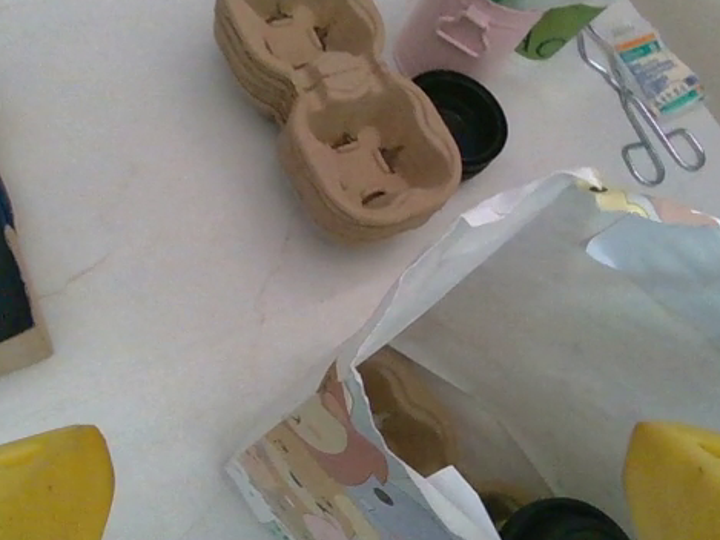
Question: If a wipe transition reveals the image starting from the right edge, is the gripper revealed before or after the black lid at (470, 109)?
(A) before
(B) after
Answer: B

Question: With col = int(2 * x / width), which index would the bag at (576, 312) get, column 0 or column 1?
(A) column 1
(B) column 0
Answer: A

